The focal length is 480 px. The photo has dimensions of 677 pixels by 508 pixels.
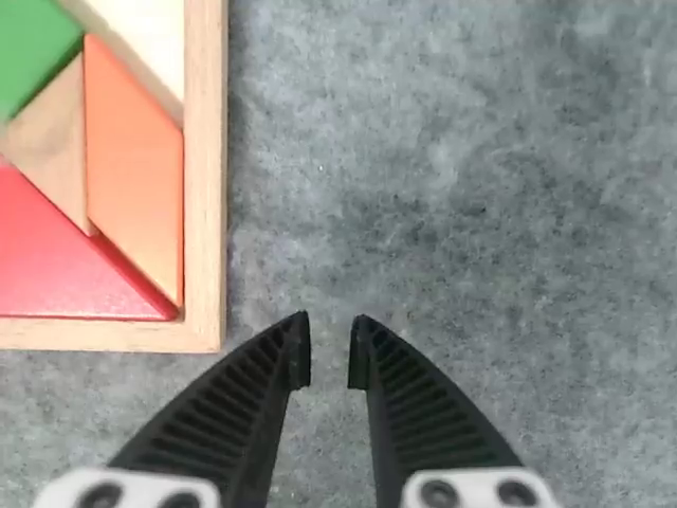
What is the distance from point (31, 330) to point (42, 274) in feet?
0.06

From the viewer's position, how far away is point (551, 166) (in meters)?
0.14

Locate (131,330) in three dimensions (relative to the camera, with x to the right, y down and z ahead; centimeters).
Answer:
(-6.1, 2.2, 13.5)

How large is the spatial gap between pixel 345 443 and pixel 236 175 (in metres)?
0.09

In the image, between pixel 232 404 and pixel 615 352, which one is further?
pixel 615 352

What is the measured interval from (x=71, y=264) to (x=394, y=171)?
3.69 inches

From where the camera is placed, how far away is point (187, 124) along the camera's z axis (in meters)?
0.13

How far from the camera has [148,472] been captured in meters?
0.08

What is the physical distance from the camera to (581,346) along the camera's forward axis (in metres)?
0.15

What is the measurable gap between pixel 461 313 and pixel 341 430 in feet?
0.17

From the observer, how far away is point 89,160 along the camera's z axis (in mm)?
127

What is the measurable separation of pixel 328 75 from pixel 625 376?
0.437 feet

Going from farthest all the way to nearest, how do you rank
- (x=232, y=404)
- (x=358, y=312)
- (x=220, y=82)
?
(x=358, y=312) → (x=220, y=82) → (x=232, y=404)

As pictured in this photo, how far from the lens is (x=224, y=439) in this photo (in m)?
0.09

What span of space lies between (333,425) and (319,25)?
119mm

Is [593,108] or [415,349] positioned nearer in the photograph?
[415,349]

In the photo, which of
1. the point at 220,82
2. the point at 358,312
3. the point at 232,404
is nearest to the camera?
the point at 232,404

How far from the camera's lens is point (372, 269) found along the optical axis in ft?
0.47

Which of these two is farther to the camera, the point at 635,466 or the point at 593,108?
the point at 635,466

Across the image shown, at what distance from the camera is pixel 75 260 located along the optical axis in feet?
0.43

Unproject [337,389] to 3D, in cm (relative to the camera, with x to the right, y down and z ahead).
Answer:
(-0.3, 4.2, 15.0)

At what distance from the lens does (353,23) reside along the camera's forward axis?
13.4 cm

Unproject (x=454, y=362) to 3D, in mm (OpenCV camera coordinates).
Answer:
(33, 34, 151)
